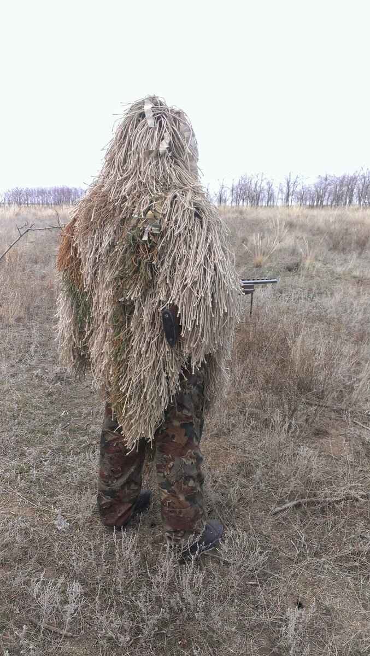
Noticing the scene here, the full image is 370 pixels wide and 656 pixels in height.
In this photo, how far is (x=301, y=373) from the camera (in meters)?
3.20

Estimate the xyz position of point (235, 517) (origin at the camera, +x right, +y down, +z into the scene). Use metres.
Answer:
(0.27, 1.01, 2.14)

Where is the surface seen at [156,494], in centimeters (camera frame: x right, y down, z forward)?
(-16, 95, 230)

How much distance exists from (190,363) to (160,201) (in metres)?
0.65

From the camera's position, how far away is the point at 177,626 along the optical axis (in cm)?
156

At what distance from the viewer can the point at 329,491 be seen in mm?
2242

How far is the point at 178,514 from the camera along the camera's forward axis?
1766mm

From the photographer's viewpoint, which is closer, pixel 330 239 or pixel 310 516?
pixel 310 516

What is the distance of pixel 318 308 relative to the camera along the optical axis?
17.3ft

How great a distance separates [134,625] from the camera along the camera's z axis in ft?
5.07

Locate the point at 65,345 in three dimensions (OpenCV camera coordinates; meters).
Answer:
(-0.56, 0.08, 1.88)

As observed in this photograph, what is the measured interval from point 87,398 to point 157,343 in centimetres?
197

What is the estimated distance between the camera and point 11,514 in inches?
82.6

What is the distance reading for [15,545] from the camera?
189 cm

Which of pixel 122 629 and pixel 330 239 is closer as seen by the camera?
pixel 122 629

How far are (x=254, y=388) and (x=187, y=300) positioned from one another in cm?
191

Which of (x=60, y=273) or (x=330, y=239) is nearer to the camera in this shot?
(x=60, y=273)

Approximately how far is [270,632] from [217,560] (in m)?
0.38

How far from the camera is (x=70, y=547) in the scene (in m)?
1.92

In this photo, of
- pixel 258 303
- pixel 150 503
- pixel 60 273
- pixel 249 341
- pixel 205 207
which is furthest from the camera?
pixel 258 303

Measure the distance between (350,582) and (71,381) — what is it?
2560mm

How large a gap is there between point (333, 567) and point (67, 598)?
1.18 meters

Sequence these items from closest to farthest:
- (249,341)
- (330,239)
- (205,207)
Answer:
(205,207), (249,341), (330,239)
